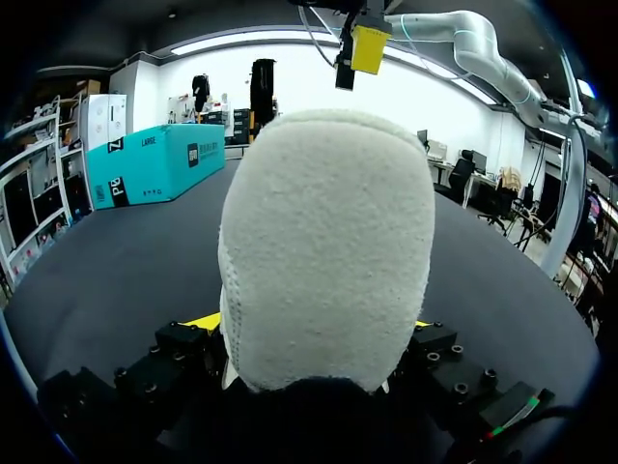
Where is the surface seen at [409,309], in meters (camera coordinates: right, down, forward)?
(0.028, 0.020, 0.049)

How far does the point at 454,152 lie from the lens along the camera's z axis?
296.2 centimetres

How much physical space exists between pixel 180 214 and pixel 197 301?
0.685ft

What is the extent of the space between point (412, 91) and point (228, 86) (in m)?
3.03

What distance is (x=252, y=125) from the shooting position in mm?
2087

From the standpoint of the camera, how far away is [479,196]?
307.6 centimetres

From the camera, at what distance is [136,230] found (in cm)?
23.1

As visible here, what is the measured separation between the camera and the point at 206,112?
2.18 m

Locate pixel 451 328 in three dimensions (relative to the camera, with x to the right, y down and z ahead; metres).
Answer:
(0.115, 0.072, 0.120)

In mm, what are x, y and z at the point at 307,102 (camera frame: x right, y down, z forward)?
(9, -2005, 2581)

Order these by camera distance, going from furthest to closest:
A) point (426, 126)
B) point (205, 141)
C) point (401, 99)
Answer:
point (426, 126), point (401, 99), point (205, 141)

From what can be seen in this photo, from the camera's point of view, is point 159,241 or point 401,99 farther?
point 401,99

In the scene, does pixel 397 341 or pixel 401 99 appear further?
pixel 401 99

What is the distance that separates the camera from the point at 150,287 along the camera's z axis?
0.464 ft

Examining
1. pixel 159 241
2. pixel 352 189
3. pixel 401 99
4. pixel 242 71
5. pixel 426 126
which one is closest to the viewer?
pixel 352 189

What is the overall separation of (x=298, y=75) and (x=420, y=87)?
6.926ft

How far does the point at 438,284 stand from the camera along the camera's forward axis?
169 mm

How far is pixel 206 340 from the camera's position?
6.6 centimetres

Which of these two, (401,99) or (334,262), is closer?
(334,262)

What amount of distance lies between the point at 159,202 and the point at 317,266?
425 mm

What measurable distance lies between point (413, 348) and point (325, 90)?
3.33 m

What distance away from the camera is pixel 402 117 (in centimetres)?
270.8

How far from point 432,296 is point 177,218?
0.34 meters
